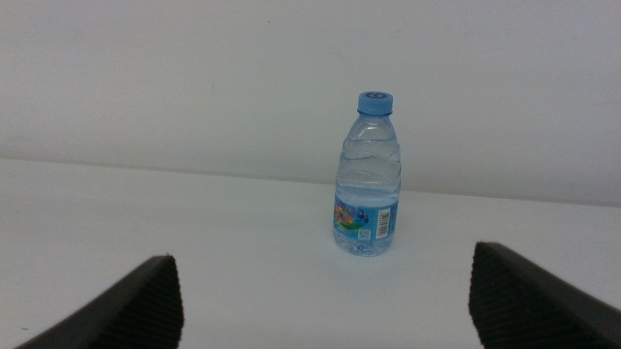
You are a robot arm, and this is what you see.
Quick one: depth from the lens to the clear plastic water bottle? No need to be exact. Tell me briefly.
44 cm, roughly.

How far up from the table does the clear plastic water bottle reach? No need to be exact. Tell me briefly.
It's 17 cm tall.

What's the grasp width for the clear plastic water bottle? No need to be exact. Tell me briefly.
Approximately 6 cm.

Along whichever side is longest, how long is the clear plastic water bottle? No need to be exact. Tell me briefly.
Around 17 cm long.

